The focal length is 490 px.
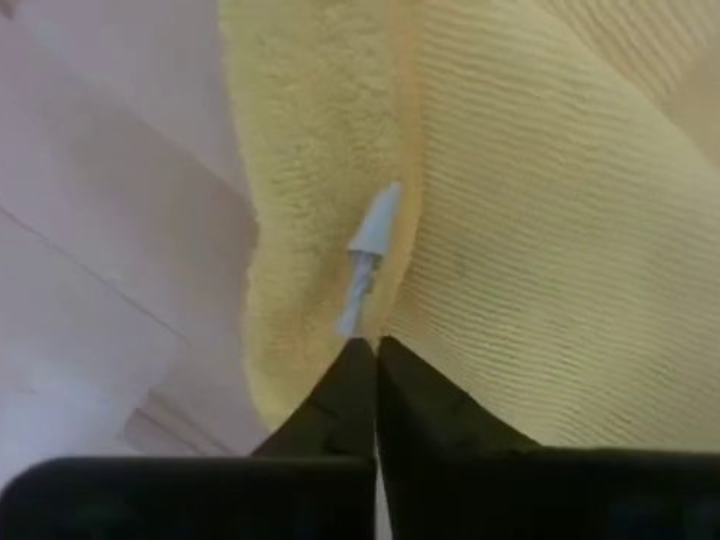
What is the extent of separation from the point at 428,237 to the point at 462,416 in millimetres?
66

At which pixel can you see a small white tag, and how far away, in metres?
(371, 239), 0.125 metres

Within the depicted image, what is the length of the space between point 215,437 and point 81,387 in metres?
0.04

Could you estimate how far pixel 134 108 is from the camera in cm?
11.7

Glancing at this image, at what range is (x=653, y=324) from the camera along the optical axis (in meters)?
0.14

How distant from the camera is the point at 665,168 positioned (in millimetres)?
123

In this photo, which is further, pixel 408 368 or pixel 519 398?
pixel 519 398

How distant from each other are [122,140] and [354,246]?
0.215 feet

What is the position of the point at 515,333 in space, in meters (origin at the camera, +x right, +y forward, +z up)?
(0.042, 0.135, -0.017)

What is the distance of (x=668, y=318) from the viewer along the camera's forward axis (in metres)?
0.14

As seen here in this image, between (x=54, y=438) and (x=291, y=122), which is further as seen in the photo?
(x=54, y=438)

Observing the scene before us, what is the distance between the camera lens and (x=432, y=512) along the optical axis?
0.202 feet

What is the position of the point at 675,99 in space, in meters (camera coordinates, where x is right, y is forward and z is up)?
(0.074, 0.120, 0.040)

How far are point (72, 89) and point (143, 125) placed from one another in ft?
0.06

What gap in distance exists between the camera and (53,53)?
112mm

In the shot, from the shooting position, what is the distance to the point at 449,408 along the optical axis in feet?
0.24

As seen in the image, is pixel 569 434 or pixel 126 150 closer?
pixel 126 150

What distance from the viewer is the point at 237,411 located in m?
0.14
